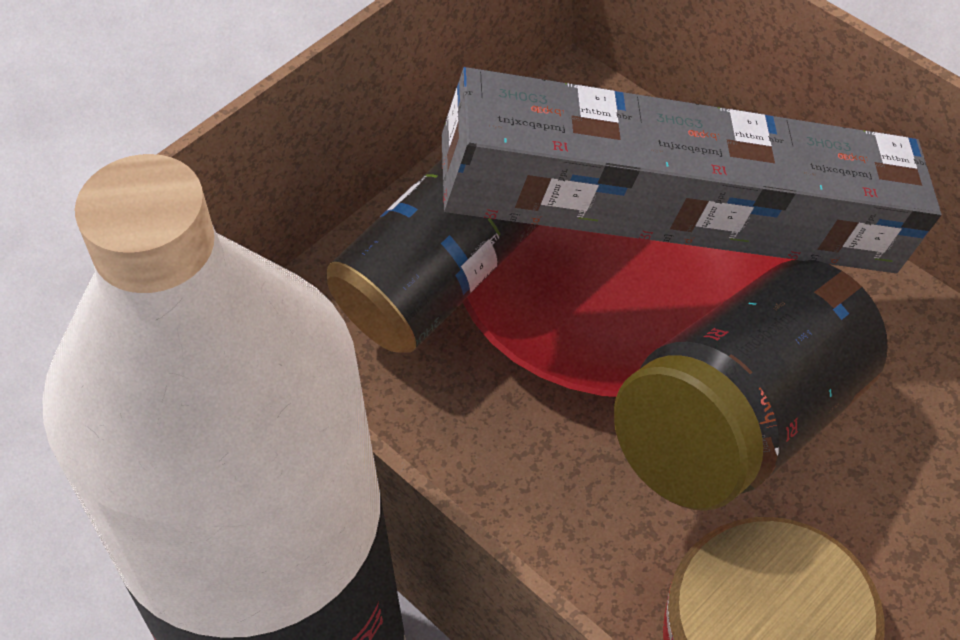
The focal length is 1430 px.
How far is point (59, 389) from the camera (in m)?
0.383
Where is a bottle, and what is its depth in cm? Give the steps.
Location: (216, 426)
Opposite edges: (47, 437), (359, 381)
Size in the image = √((359 − 47)² + (437 − 381)²) = 317 px
Physical size ≈ 8.6 cm
Depth = focal length × physical size / size in the image = 1430 × 8.6 / 317 = 38.8 cm
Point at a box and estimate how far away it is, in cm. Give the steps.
Location: (683, 173)
Opposite edges: (442, 137), (941, 214)
Size in the image = √((941 − 442)² + (214 − 137)²) = 505 px
Physical size ≈ 20.5 cm
Depth = focal length × physical size / size in the image = 1430 × 20.5 / 505 = 58.0 cm
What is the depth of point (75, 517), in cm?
63.9
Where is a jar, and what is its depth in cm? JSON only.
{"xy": [750, 384], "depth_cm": 53.2}
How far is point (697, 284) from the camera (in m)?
0.695
